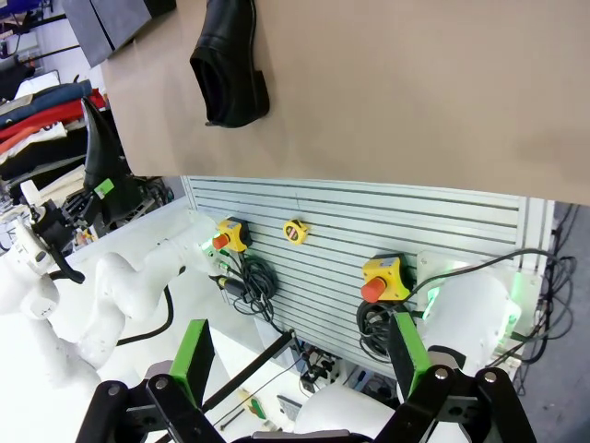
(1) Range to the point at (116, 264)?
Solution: Roughly 855mm
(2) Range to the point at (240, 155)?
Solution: Roughly 614mm
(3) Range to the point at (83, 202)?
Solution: Roughly 551mm
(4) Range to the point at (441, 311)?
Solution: Roughly 518mm
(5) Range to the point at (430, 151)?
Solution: Roughly 374mm
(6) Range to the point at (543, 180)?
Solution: Roughly 292mm
